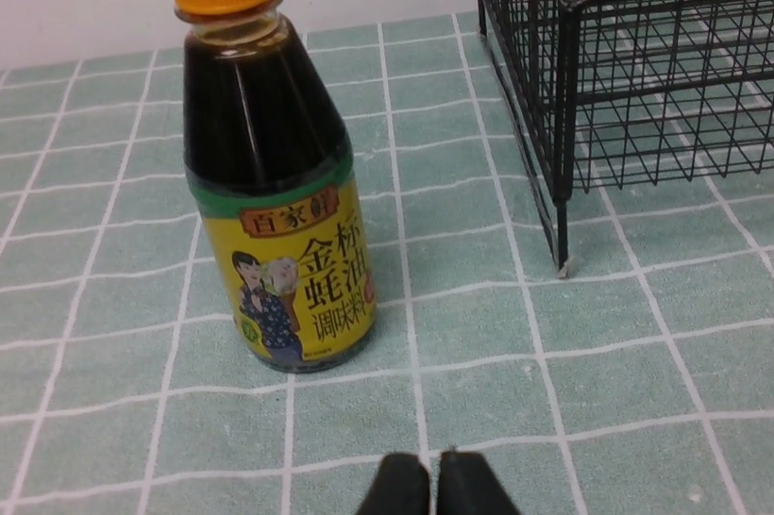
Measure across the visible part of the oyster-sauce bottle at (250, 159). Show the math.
Actual size: about 5.3 cm
Edge pixels: (186, 170), (351, 144)
Apparent size = sqrt((351 - 186)^2 + (170 - 144)^2) = 167 px
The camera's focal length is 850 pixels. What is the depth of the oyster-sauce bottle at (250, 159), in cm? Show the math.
Distance = focal length * actual size / apparent size = 850 * 5.3 / 167 = 27.0 cm
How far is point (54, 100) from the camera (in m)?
0.512
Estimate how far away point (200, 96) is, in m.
0.253
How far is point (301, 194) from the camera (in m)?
0.270
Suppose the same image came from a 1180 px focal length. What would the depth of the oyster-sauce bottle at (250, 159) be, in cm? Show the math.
Distance = focal length * actual size / apparent size = 1180 * 5.3 / 167 = 37.4 cm
